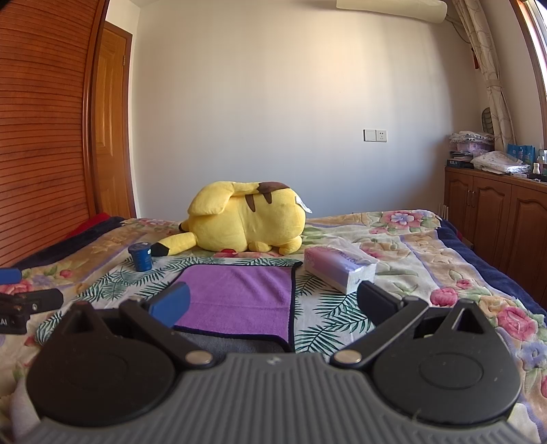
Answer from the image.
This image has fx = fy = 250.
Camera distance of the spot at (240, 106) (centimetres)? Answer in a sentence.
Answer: From the viewpoint of this photo, the spot at (240, 106) is 159.6 cm away.
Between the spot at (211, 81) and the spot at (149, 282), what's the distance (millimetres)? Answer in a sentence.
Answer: The estimated distance from the spot at (149, 282) to the spot at (211, 81) is 1557 mm.
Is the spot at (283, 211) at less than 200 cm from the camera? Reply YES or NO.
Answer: YES
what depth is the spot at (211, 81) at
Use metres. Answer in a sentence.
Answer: In this image, the depth of the spot at (211, 81) is roughly 1.562 m.
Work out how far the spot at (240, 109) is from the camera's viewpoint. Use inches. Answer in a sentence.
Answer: The camera sees the spot at (240, 109) at a depth of 63.1 in.
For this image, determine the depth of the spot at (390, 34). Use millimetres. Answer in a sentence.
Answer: The spot at (390, 34) has a depth from the camera of 1308 mm.
